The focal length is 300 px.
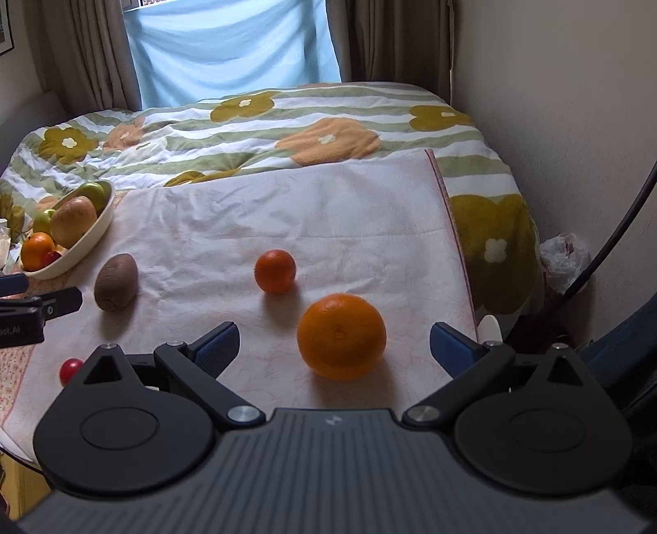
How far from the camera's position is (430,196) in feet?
1.070

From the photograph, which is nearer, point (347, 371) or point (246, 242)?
point (347, 371)

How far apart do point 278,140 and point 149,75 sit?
120.7cm

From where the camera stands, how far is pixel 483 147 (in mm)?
695

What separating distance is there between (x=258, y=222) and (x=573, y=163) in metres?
0.752

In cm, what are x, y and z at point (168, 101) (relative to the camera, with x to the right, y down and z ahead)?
(-95.3, -88.3, 144.8)

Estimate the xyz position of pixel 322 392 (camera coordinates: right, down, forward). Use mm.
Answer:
(-6, 98, 198)

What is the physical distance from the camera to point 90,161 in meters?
0.953

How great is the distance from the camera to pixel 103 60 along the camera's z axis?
1.050m

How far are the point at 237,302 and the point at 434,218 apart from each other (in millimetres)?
207

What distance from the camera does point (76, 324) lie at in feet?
0.793

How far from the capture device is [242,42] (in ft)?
4.172

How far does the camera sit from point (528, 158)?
0.770 m

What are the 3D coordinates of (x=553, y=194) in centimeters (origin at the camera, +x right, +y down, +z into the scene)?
(61.6, -16.1, 67.7)

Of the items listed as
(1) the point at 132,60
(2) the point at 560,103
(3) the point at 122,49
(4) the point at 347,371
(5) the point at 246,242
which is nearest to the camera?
(4) the point at 347,371

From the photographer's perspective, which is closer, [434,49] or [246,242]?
[246,242]

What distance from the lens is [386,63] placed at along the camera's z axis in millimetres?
1267

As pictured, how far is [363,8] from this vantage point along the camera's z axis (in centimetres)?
106.3

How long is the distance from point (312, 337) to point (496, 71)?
43.84 inches

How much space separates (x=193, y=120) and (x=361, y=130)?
67.1 centimetres

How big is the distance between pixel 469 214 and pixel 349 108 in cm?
64.4

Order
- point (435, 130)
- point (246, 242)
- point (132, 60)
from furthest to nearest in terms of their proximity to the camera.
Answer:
point (132, 60) > point (435, 130) > point (246, 242)

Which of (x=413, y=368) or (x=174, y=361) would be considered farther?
(x=413, y=368)
